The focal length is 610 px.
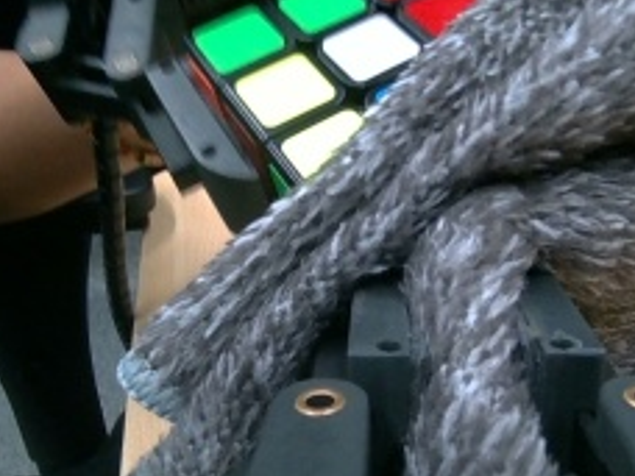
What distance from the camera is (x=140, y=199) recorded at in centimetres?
43.6

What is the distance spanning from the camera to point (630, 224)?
0.08 meters

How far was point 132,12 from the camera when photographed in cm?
14.5

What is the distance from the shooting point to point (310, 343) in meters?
0.09

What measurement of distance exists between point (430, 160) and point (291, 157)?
0.225ft

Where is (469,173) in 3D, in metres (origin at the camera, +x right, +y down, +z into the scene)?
(0.021, -0.009, 0.082)

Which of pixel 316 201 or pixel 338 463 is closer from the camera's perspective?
pixel 338 463

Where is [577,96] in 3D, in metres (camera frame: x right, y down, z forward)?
(0.034, -0.019, 0.076)

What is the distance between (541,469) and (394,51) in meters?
0.12

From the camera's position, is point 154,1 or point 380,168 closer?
point 380,168

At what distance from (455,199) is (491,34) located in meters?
0.02

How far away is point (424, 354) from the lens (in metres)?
0.07

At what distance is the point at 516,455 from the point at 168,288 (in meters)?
0.33

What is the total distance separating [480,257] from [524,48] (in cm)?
2.9

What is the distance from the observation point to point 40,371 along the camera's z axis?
0.47 m

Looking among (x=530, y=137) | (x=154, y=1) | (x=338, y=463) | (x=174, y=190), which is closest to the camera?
(x=338, y=463)

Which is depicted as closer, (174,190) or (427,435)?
(427,435)

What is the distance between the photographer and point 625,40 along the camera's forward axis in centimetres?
7.5

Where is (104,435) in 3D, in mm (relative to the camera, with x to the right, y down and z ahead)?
(-174, 165, 522)

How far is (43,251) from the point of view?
1.392 ft

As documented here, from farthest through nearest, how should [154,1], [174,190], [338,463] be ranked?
1. [174,190]
2. [154,1]
3. [338,463]

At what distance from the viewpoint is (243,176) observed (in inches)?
4.47
